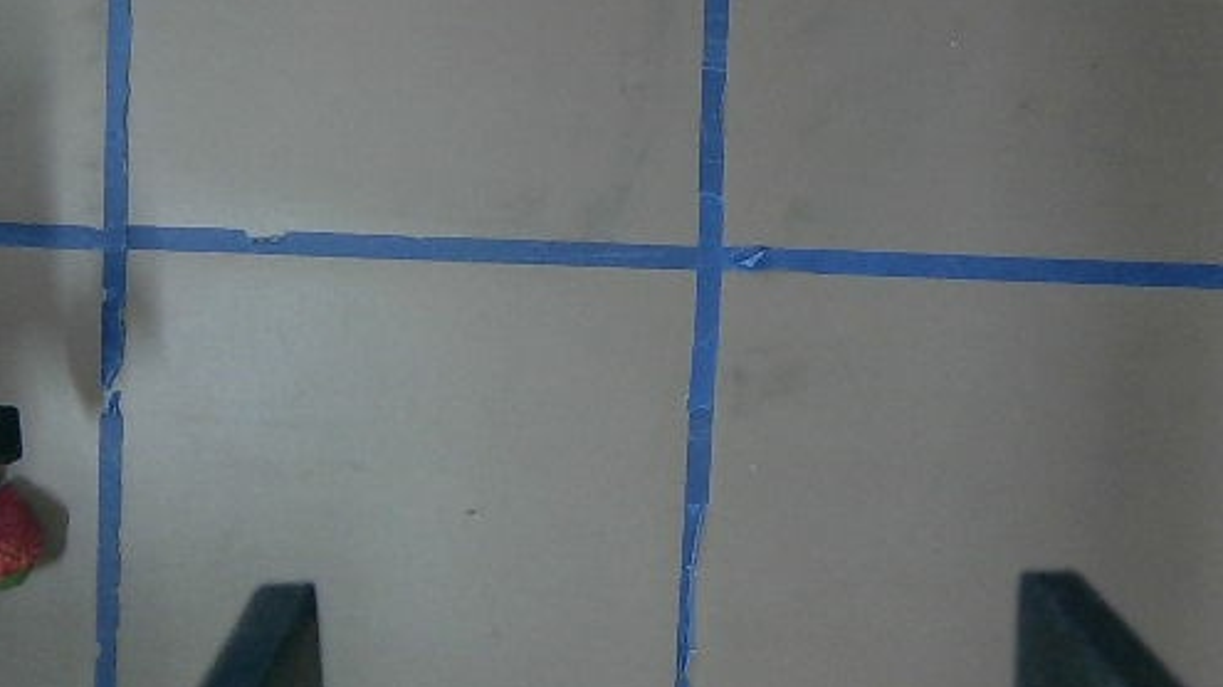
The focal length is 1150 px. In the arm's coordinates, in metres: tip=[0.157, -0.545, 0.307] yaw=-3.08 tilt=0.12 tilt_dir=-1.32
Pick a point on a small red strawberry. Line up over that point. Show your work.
Small red strawberry: pixel (3, 539)
Spot straight below the gripper: (630, 343)
Offset right in the picture ≈ -0.257 m
Offset up in the picture ≈ -0.074 m
Picture right, in the arm's axes = (cos(yaw), sin(yaw)) = (cos(-3.08), sin(-3.08)) = (-0.998, -0.062)
Picture up, in the arm's axes = (-sin(yaw), cos(yaw)) = (0.062, -0.998)
Move = offset right × picture right + offset up × picture up = -0.257 × (-0.998, -0.062) + (-0.074) × (0.062, -0.998) = (0.252, 0.090) m
Target = tip + move = (0.157, -0.545) + (0.252, 0.090) = (0.409, -0.455) m
Distance to move = √(0.252² + 0.090²) = 0.268 m
Lined up before moving (within 0.02 m)? 0.268 ≥ 0.02, so no
